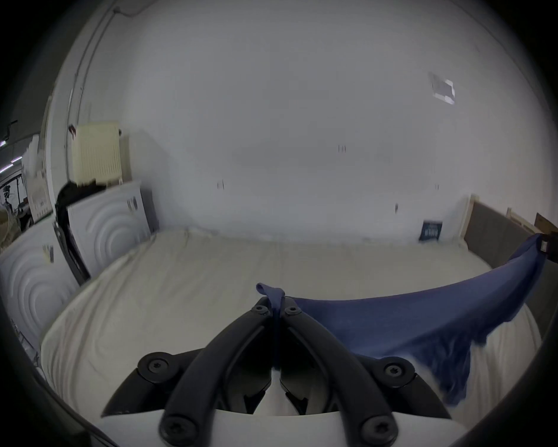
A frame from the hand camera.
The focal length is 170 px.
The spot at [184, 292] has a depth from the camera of forty-seven centimetres.
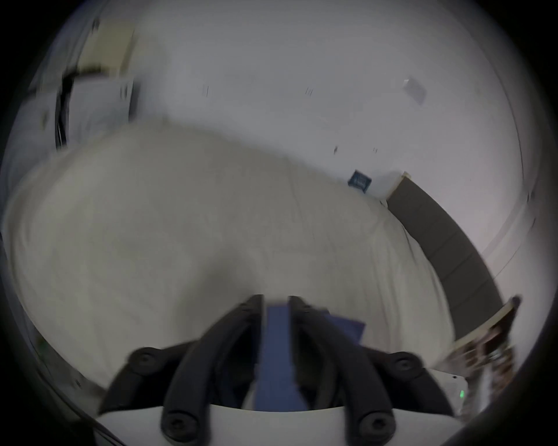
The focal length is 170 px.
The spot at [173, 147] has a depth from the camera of fifty-one centimetres.
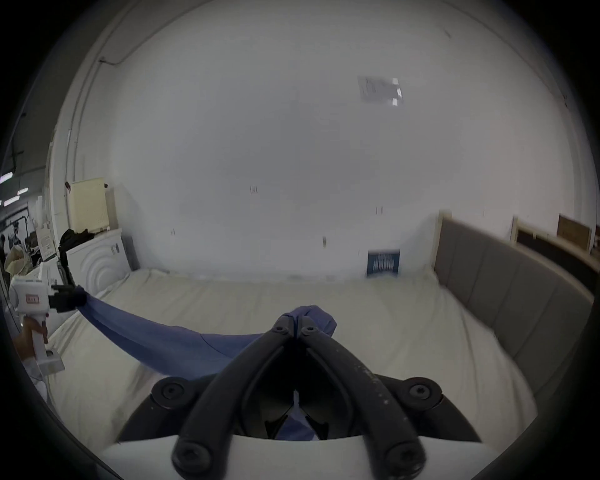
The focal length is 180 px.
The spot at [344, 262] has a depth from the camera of eighty-nine centimetres.
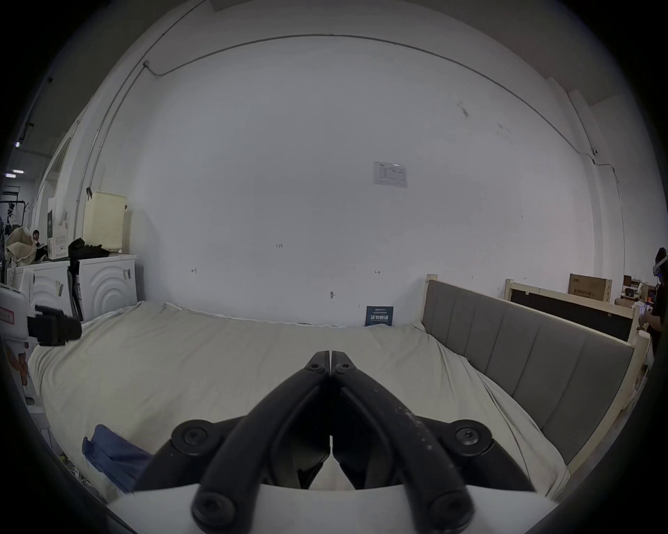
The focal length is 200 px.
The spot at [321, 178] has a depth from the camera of one hundred fifteen centimetres.
